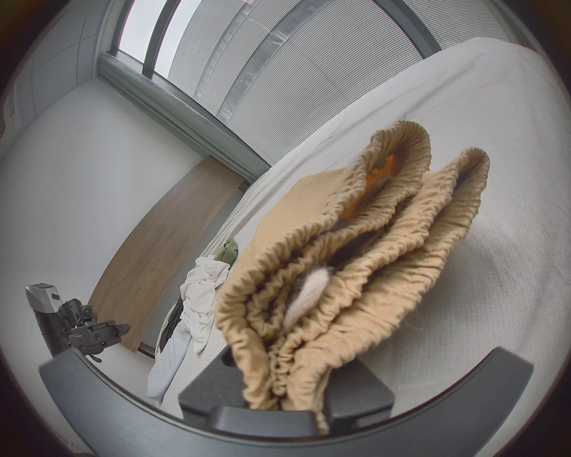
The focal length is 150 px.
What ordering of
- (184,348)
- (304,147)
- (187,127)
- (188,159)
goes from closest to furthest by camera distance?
1. (184,348)
2. (304,147)
3. (187,127)
4. (188,159)

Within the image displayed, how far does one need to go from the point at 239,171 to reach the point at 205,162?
1.007 feet

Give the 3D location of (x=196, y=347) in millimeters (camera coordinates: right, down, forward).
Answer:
(-184, 244, 244)

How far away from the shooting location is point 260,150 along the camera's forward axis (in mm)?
1165

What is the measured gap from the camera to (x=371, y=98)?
423 millimetres

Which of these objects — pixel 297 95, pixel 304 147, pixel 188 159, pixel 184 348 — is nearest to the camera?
pixel 184 348

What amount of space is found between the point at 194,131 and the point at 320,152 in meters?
1.159

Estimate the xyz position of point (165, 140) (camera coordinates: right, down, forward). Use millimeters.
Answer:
(-1038, -770, 1016)

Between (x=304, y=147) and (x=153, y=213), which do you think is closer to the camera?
(x=304, y=147)

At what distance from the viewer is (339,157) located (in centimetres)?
28.3

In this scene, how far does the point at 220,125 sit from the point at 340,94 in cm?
92.0

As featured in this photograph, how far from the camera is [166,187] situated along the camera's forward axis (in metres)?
0.966

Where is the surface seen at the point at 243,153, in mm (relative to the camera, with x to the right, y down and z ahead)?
(-329, -594, 1113)

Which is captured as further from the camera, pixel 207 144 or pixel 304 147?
pixel 207 144

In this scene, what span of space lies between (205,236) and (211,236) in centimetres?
3.9

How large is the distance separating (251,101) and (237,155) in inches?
16.65

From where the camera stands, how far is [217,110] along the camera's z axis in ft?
3.223

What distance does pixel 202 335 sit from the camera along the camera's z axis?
25.4cm

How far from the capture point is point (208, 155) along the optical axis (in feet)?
3.852

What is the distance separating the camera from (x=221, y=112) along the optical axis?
985mm

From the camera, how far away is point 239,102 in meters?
0.898

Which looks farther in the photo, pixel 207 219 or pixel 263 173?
pixel 263 173

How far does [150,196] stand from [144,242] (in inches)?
14.18
